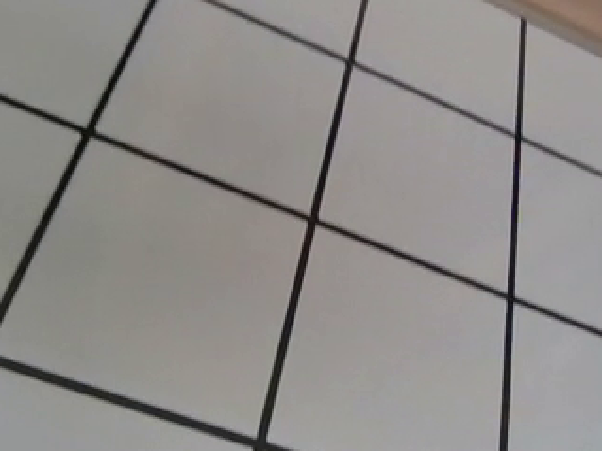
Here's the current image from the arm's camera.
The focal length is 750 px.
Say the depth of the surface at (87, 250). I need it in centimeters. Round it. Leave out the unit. 28
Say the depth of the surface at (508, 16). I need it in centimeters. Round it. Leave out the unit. 45
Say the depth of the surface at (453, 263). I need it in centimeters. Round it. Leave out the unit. 34
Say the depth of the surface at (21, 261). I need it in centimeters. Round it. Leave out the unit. 27
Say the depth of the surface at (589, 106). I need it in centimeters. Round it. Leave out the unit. 43
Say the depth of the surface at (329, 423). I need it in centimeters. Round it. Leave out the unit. 28
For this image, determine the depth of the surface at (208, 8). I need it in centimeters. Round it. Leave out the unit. 36
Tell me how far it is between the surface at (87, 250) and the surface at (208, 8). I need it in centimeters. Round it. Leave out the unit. 15
